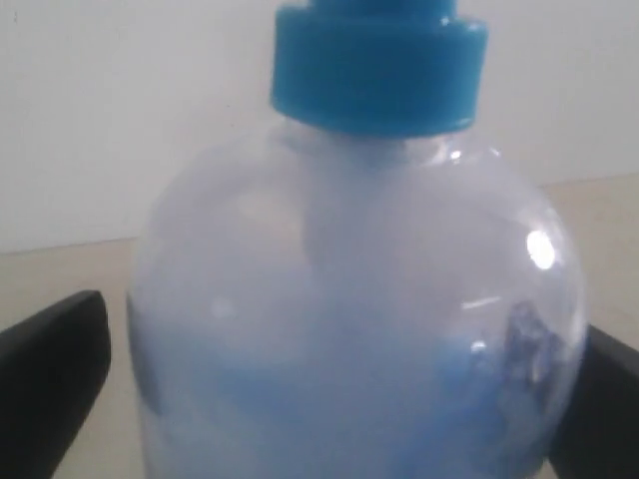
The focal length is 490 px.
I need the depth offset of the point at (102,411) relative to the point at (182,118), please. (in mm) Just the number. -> -100
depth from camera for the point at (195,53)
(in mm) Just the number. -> 352
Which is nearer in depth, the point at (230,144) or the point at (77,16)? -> point at (77,16)
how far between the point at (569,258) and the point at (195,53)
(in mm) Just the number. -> 332
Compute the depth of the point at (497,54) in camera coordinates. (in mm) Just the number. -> 454
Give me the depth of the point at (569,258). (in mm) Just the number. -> 402
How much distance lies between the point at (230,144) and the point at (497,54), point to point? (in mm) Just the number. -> 259
